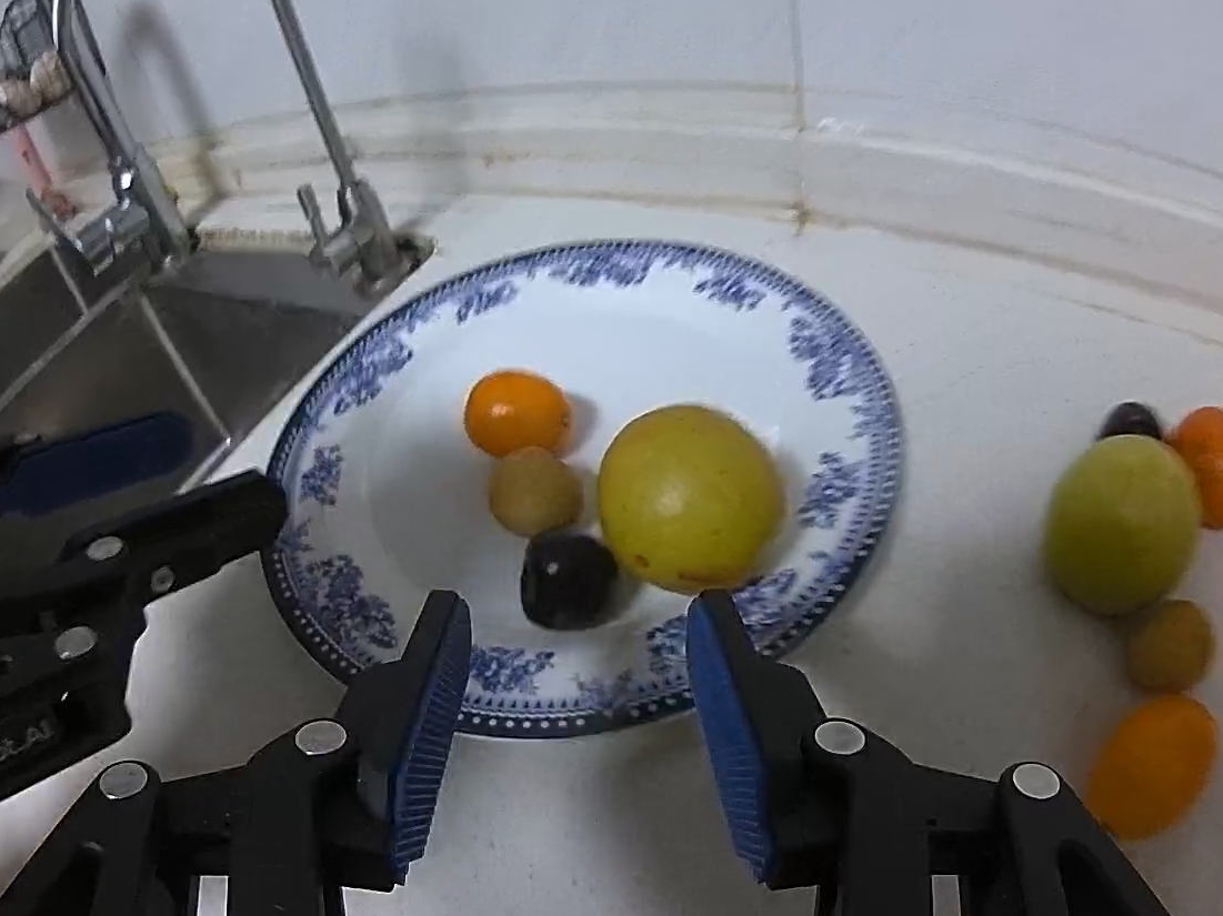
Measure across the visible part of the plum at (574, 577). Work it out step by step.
Real size ≈ 2.7 cm
Endpoints: (574, 530), (574, 630)
Size in pixels = 630 − 530 = 100 px
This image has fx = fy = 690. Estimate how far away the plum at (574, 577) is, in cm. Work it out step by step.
Distance from the camera = focal length × real size / size in pixels = 690 × 2.7 / 100 = 18.6 cm
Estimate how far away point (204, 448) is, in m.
0.301
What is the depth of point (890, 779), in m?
0.066
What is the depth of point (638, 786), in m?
0.150
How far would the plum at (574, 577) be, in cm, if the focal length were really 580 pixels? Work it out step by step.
Distance from the camera = focal length × real size / size in pixels = 580 × 2.7 / 100 = 15.7 cm
